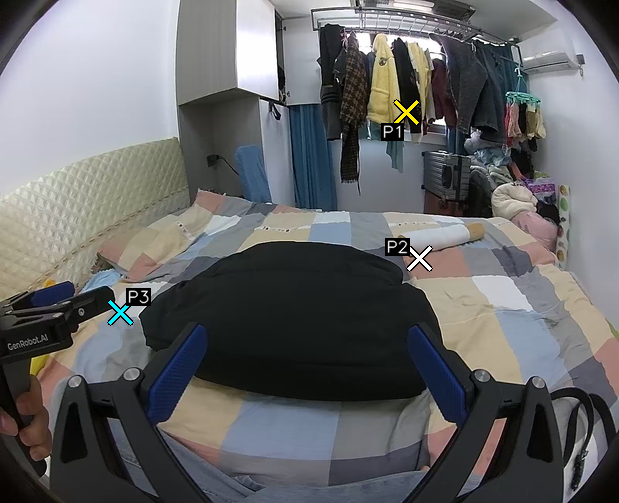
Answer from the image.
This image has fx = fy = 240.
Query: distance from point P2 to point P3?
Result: ~936 mm
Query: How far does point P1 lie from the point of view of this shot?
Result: ~1156 mm
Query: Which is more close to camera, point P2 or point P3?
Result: point P3
